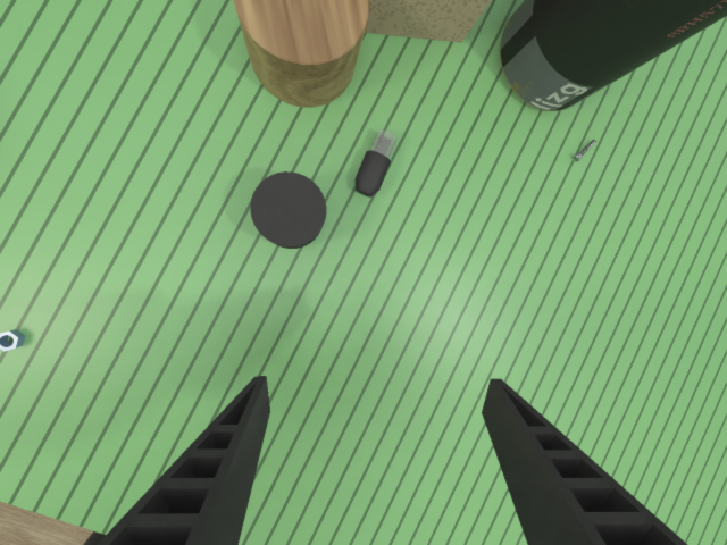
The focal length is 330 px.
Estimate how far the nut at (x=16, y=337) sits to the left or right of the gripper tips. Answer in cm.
18.8 cm to the left

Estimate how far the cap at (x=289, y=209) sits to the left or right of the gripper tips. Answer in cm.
4.2 cm to the left

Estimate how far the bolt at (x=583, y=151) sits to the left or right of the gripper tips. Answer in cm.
15.2 cm to the right

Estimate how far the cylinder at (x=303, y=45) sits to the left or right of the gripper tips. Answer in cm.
3.1 cm to the left

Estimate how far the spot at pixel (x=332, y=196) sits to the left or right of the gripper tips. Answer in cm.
2.2 cm to the left

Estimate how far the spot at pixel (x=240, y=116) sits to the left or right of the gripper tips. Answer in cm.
7.5 cm to the left

